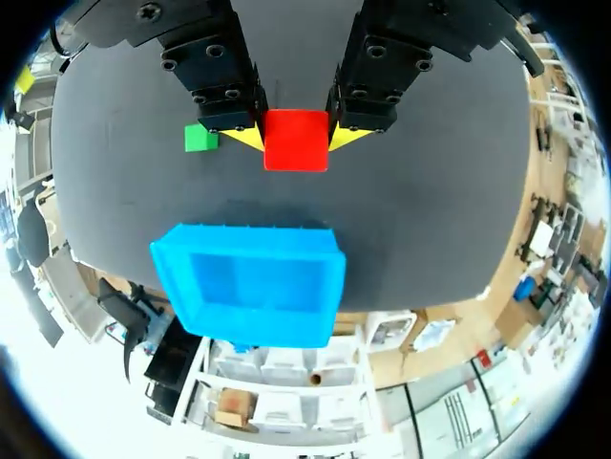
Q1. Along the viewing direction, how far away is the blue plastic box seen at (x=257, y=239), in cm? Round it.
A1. 22 cm

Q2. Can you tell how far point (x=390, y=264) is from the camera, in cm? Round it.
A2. 27 cm

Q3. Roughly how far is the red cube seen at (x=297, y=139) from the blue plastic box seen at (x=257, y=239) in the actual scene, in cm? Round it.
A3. 15 cm

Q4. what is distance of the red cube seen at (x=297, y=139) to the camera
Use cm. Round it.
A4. 10 cm

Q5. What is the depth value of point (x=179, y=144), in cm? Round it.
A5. 22 cm

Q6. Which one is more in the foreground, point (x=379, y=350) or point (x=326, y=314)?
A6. point (x=326, y=314)

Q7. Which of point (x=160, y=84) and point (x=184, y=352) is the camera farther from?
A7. point (x=184, y=352)

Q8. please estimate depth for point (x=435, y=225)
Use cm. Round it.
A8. 24 cm

